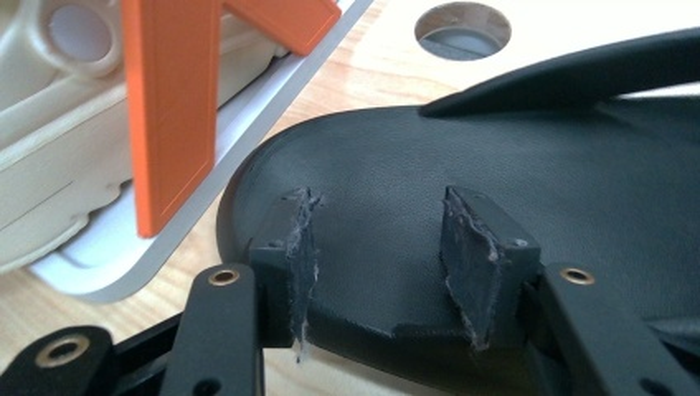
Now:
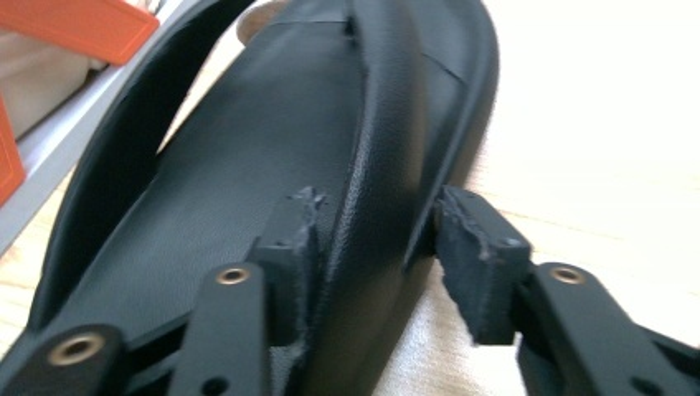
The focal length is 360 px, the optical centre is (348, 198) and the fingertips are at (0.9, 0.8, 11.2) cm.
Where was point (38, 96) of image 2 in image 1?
[229, 81]
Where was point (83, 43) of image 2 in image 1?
[280, 29]
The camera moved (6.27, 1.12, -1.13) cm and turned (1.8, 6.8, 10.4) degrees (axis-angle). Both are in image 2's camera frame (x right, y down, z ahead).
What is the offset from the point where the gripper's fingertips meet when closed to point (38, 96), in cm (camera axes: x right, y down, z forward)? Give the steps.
In image 1: (229, 81)
Lens distortion: small
Corrected for the turn = (229, 81) rotated by (-1.8, -6.8, -10.4) degrees = (162, 116)
Parallax in x = 162 - 38 = 124 px
Pixels from centre = 162 - 348 = -186 px
Depth = (focal length * move right - pixels from centre * move ahead) / parallax = (360 * 6.27 - (-186) * (-1.13)) / 124 = (2257.2 - 210.18) / 124 = 2047.02 / 124 = 16.5 cm
Right of the camera ≈ -14.4 cm
Down from the camera ≈ -4.8 cm
From the fingertips = (right, down, depth) - fingertips = (-14.4, -4.8, 16.5) - (0.9, 0.8, 11.2) = (-15.3, -5.6, 5.3) cm
Is that point where the fingertips would close? no
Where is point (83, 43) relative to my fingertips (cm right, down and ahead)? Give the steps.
In image 1: (280, 29)
Lens distortion: small
Corrected for the turn = (280, 29) rotated by (-1.8, -6.8, -10.4) degrees = (207, 56)
Parallax in x = 207 - 83 = 124 px
Pixels from centre = 207 - 348 = -141 px
Depth = (focal length * move right - pixels from centre * move ahead) / parallax = (360 * 6.27 - (-141) * (-1.13)) / 124 = (2257.2 - 159.33) / 124 = 2097.87 / 124 = 16.9 cm
Right of the camera ≈ -12.6 cm
Down from the camera ≈ -7.4 cm
From the fingertips = (right, down, depth) - fingertips = (-12.6, -7.4, 16.9) - (0.9, 0.8, 11.2) = (-13.5, -8.2, 5.7) cm
Is that point where the fingertips would close? no
